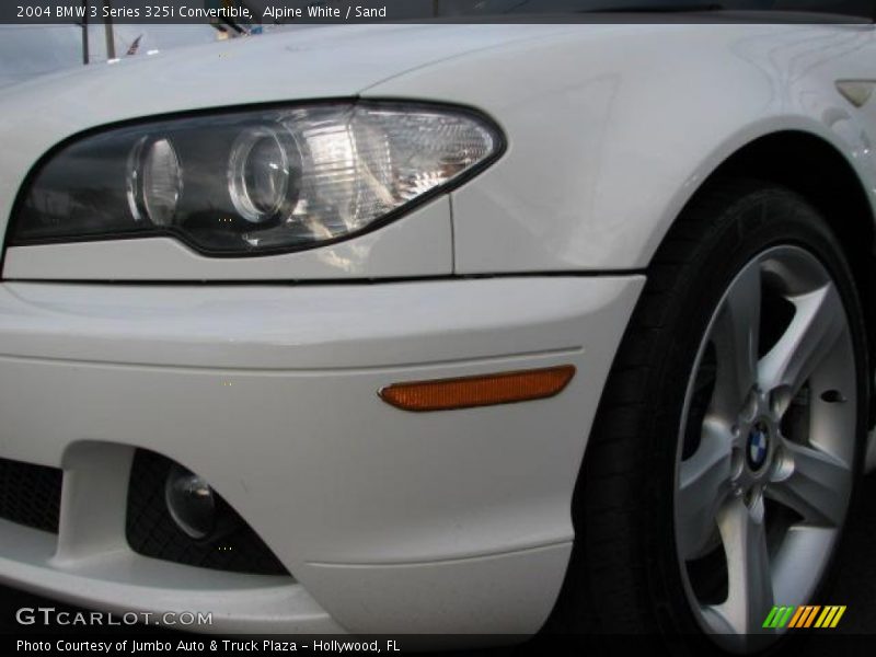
Query: Let me know the depth of the headlight housing.
Result: 138 centimeters
Query: Report the longest visible dimension of the turn signal lens at (479, 389).
Result: 19 centimeters
Query: Along its longest axis, how long is the fog light at (191, 502)?
Result: 9 centimeters
